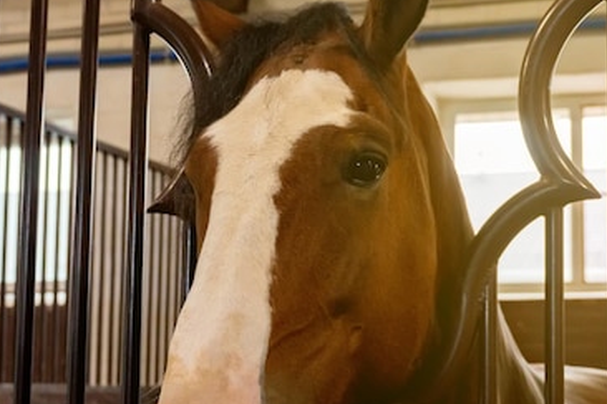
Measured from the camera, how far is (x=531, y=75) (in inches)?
33.6

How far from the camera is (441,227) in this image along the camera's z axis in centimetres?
119

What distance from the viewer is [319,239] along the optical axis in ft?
2.95

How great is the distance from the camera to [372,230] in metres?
0.96

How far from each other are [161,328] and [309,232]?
4.13 metres

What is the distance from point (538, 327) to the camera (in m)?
4.27

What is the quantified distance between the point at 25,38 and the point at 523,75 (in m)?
5.31

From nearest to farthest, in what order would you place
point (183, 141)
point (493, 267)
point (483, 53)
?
1. point (493, 267)
2. point (183, 141)
3. point (483, 53)

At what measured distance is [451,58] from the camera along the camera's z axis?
5.32m

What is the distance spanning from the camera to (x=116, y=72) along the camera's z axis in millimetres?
5711

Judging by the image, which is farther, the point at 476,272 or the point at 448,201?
the point at 448,201

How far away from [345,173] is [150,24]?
0.26m

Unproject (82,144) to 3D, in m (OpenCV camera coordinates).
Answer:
(-0.22, -0.06, 0.93)

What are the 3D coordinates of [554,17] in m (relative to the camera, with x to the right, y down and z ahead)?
(0.23, -0.17, 0.86)

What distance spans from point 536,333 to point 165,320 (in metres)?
1.89

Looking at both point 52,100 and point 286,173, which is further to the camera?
point 52,100

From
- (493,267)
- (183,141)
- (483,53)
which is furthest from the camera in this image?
(483,53)

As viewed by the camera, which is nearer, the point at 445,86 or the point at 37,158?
the point at 37,158

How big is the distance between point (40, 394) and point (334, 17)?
267cm

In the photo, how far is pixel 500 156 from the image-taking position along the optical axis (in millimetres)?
5162

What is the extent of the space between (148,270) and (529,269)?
6.88 ft

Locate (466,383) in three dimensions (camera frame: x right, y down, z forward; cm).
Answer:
(21, 23, 116)

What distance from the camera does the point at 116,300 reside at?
540 centimetres
